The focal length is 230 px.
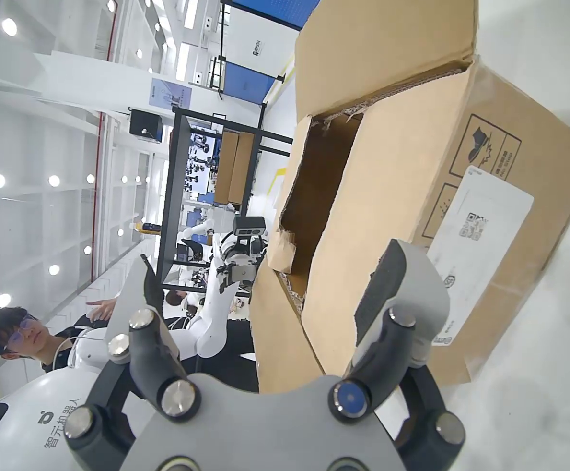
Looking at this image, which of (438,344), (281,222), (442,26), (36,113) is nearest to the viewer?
(442,26)

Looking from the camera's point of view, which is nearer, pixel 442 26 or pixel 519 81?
pixel 442 26

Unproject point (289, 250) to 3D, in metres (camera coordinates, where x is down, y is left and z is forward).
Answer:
(0.027, -0.006, 0.376)

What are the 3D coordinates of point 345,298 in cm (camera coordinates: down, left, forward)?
(5.5, -5.1, 20.3)

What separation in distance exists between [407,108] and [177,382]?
0.644 ft

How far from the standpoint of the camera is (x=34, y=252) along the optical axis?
11.949ft

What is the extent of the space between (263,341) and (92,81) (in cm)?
458.6

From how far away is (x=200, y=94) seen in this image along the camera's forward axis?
345.9 cm

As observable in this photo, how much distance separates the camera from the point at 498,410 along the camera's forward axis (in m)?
0.214

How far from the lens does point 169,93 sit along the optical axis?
3356mm

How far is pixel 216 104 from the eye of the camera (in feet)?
11.660

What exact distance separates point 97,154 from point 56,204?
4.724ft

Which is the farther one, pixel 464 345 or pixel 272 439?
pixel 464 345

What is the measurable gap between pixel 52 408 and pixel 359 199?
1.668 ft

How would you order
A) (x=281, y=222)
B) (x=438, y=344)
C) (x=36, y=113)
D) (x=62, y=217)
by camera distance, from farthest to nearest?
(x=62, y=217)
(x=36, y=113)
(x=281, y=222)
(x=438, y=344)

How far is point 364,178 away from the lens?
197mm

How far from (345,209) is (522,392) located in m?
0.225

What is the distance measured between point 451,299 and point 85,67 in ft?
15.844

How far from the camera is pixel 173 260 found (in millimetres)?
1245

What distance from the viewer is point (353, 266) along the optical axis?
0.648ft

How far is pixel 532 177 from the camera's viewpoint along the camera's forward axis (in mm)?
145

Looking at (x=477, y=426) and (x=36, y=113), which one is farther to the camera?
(x=36, y=113)

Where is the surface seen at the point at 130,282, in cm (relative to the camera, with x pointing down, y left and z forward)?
(2.0, 6.3, 9.3)
